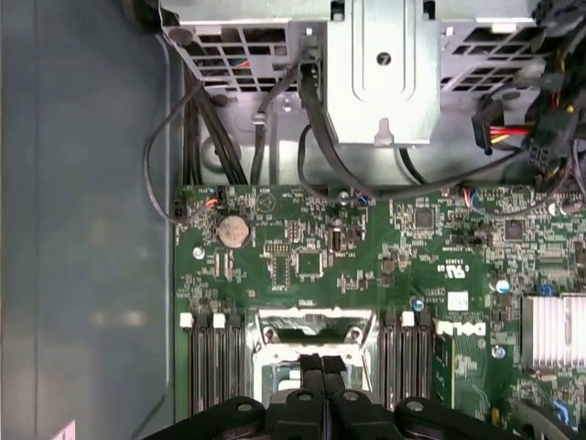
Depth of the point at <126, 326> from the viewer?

Roughly 7.0 in.

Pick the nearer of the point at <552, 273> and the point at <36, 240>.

The point at <36, 240>, it seems.

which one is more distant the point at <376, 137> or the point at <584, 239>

Farther: the point at <584, 239>

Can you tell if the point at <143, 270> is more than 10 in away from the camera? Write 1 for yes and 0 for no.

0

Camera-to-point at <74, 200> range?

About 5.3 in.

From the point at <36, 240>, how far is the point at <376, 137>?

Straight line: 5.1 in.

